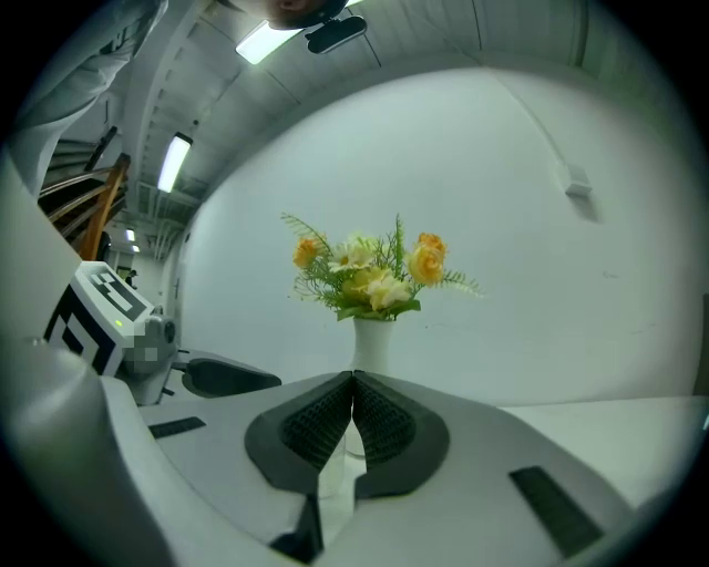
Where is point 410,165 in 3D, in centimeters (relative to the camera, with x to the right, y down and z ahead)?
(18.2, -39.4, 47.3)

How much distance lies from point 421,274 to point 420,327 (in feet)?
0.916

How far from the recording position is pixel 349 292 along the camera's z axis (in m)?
0.196

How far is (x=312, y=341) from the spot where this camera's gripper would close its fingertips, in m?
0.472

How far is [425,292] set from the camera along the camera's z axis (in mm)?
397

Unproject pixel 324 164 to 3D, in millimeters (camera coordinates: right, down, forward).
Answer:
(-142, -544, 658)

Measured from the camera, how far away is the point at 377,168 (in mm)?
529

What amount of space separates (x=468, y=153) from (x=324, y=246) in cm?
57.6

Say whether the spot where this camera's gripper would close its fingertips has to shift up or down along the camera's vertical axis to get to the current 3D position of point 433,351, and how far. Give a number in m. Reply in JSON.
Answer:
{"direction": "down", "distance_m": 0.110}

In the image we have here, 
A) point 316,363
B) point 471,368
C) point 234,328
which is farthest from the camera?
point 234,328

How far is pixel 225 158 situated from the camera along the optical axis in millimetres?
1477

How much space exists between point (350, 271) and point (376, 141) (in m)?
0.670

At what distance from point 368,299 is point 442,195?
0.428 m

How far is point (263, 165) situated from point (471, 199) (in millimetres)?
1302

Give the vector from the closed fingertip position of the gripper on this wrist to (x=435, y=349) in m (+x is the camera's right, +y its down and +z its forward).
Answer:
(0.201, 0.104, 0.261)

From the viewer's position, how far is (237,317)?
0.794 meters

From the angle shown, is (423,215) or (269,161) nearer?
(423,215)

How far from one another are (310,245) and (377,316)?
0.374ft

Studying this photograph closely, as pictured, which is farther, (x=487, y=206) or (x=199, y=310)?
(x=199, y=310)

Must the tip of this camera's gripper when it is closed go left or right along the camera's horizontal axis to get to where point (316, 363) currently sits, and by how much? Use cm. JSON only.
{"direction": "left", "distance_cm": 12.2}

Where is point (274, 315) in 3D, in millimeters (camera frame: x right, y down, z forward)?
(-337, 128, 651)

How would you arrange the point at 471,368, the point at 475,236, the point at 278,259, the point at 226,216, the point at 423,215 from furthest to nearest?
the point at 226,216
the point at 278,259
the point at 423,215
the point at 475,236
the point at 471,368

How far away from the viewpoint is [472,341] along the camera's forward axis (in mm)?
333

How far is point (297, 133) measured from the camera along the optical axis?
844 millimetres

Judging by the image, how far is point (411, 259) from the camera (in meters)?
0.163

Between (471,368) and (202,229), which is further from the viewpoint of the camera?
(202,229)

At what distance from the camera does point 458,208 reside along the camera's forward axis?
1.293ft
